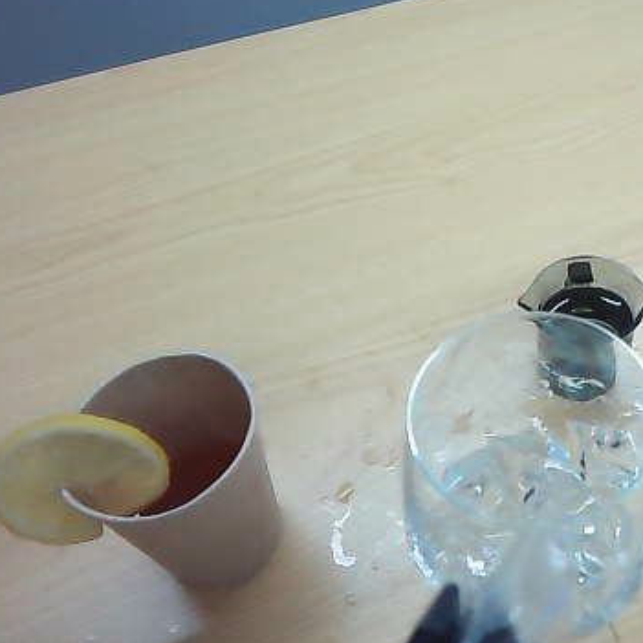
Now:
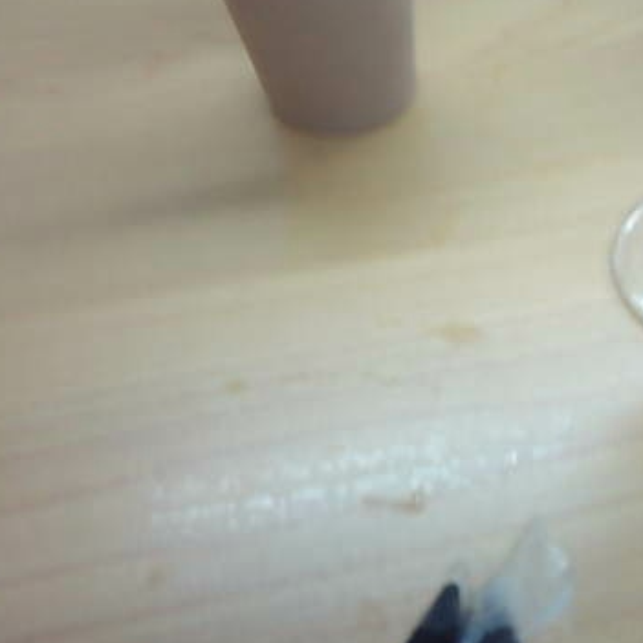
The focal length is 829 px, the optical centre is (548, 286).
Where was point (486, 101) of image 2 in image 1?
[338, 523]
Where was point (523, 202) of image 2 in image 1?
[376, 629]
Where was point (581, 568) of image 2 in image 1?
out of view
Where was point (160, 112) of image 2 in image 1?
[80, 588]
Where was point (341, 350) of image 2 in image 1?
out of view
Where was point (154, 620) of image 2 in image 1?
out of view
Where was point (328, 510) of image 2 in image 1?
out of view
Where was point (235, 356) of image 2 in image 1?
out of view
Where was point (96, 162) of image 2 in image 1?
out of view
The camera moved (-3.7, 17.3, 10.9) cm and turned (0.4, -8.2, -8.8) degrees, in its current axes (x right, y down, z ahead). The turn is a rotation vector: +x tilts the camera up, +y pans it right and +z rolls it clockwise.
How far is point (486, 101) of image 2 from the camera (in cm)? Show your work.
Match in image 1: (338, 523)
Lens distortion: small
Without the rotation = (338, 523) rotated by (-0.4, 8.2, 8.8) degrees = (427, 497)
Shift in y = 497 - 101 = 396 px
Pixels from centre = 497 - 286 = 211 px
Depth = (focal length * move down - pixels from centre * move ahead) / shift = (829 * 17.3 - 211 * 10.9) / 396 = (14341.7 - 2299.9) / 396 = 12041.8 / 396 = 30.4 cm
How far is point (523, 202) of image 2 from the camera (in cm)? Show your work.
Match in image 1: (376, 629)
Lens distortion: small
Without the rotation = (376, 629) rotated by (-0.4, 8.2, 8.8) degrees = (447, 607)
Shift in y = 607 - 202 = 405 px
Pixels from centre = 607 - 286 = 321 px
Depth = (focal length * move down - pixels from centre * move ahead) / shift = (829 * 17.3 - 321 * 10.9) / 405 = (14341.7 - 3498.9) / 405 = 10842.8 / 405 = 26.8 cm
